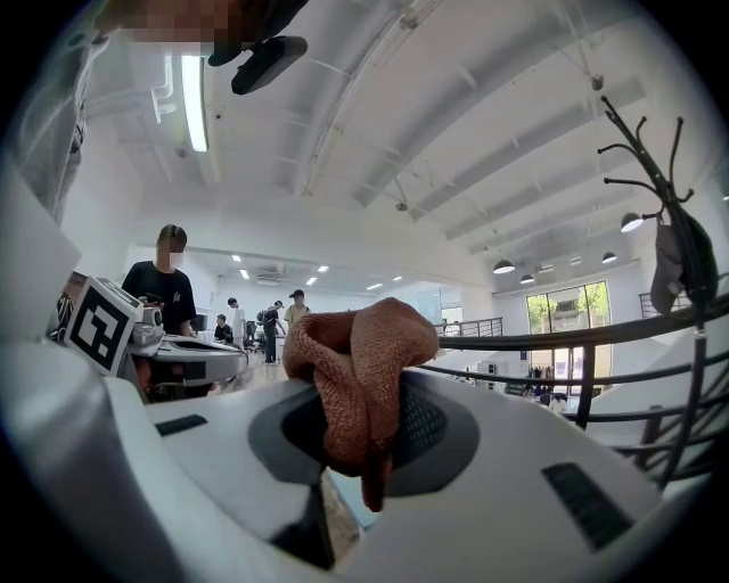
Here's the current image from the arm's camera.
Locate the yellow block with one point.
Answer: This image doesn't seem to have a yellow block in it.
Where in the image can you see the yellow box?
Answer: I can't tell, because I don't see any yellow box.
Identify whichever of the rust-red cloth @ x=358, y=341 and point x=365, y=222 lies farther from the camera. Reply in plain English.
Answer: Point x=365, y=222 is farther.
